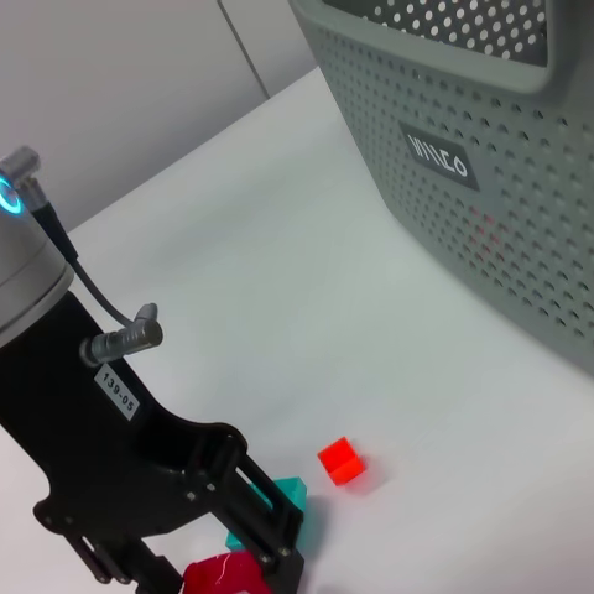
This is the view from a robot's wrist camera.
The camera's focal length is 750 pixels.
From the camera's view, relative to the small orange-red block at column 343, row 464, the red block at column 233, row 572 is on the left.
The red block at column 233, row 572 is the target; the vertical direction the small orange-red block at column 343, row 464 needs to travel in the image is down.
